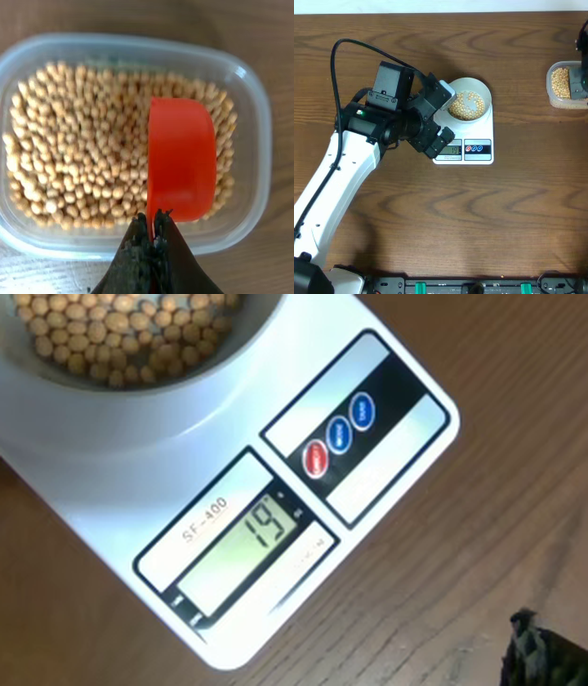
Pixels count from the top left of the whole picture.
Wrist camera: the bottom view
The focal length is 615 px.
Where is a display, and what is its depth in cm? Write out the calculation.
Pixel: (246, 543)
Opposite edges: (191, 600), (282, 510)
Apparent size = sqrt((282 - 191)^2 + (600 - 510)^2) = 128 px
Real size: about 5.1 cm
Depth = focal length * real size / apparent size = 615 * 5.1 / 128 = 24.5 cm
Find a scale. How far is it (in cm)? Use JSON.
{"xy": [108, 513], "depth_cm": 23.9}
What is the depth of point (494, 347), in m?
0.29
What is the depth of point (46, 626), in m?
0.25
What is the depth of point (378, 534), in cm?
26.9
